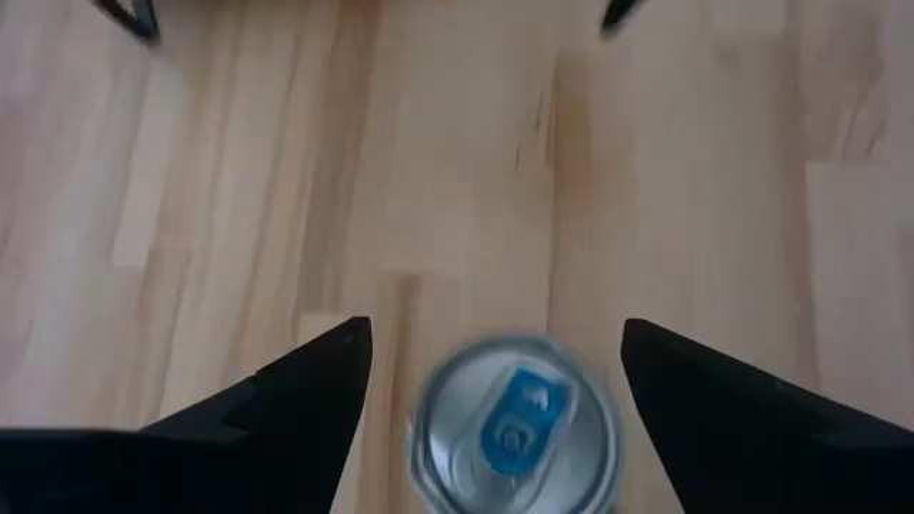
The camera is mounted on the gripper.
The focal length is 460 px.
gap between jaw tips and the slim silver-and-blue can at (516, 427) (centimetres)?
2.1 cm
